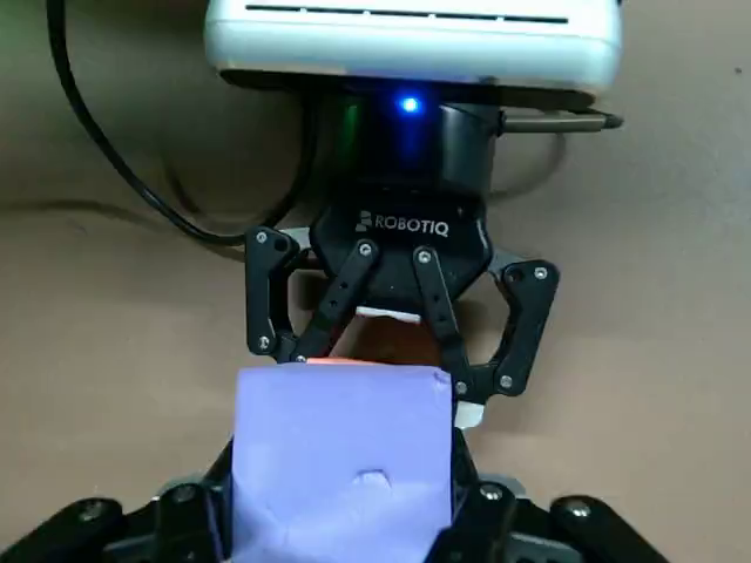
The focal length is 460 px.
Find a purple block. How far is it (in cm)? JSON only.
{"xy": [343, 450], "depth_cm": 11.9}
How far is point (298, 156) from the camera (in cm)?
27.4
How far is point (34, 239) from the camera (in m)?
0.287
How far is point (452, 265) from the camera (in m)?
0.175
